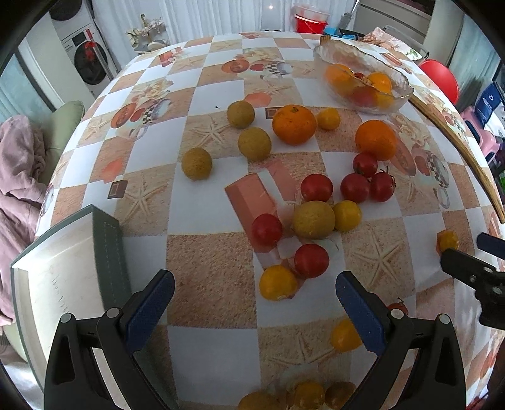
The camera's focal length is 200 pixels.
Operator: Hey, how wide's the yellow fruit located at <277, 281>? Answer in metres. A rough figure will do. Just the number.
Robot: 0.02
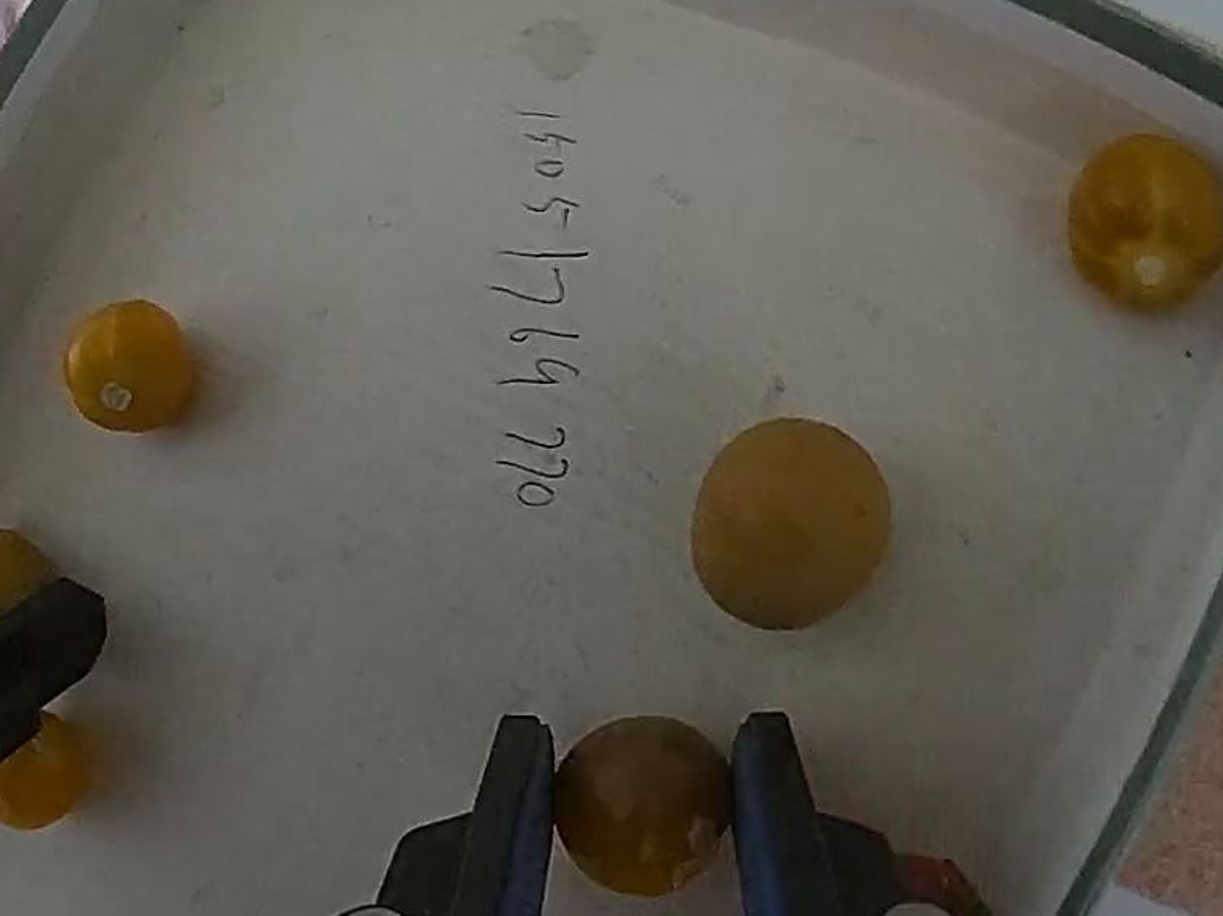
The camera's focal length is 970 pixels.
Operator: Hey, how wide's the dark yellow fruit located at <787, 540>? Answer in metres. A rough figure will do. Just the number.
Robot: 0.02
